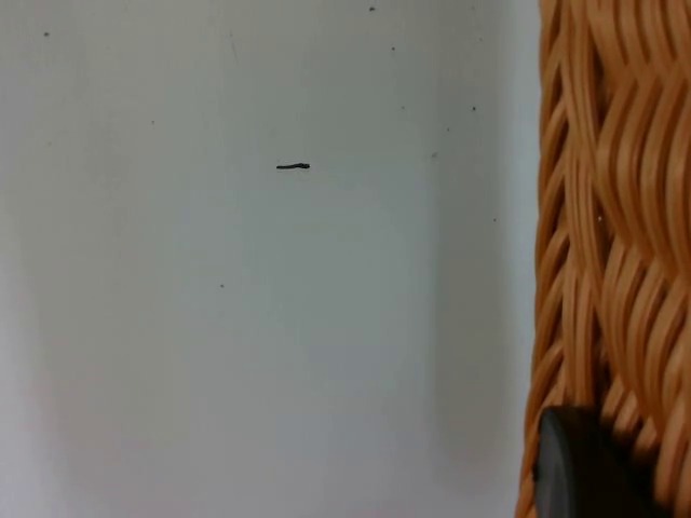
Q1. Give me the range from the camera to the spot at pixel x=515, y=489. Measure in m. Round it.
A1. 0.36

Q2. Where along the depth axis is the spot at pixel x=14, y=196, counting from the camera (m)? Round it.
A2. 0.23

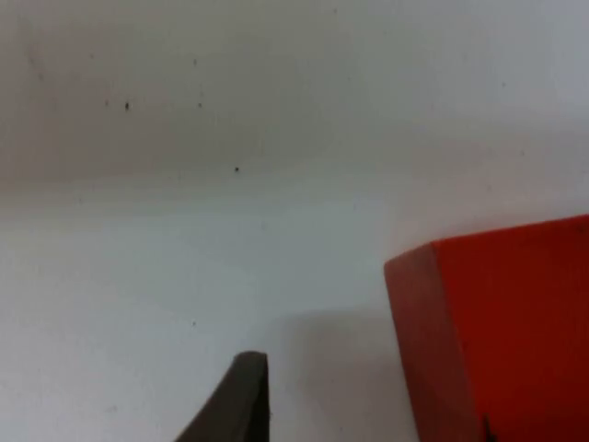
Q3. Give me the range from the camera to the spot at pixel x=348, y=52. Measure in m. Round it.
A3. 0.17

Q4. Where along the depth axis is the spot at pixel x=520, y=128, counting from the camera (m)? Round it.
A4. 0.17

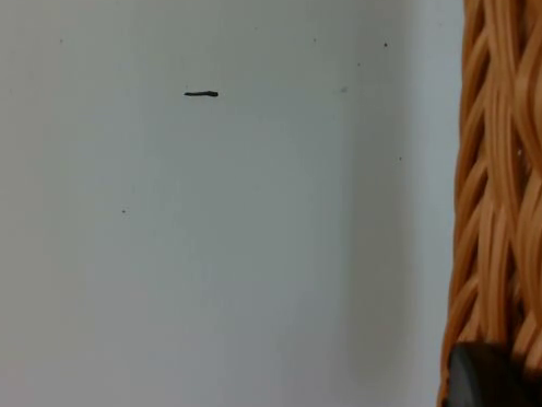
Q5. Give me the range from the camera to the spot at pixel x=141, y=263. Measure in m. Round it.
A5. 0.28

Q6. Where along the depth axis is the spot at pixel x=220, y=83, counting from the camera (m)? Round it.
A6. 0.28

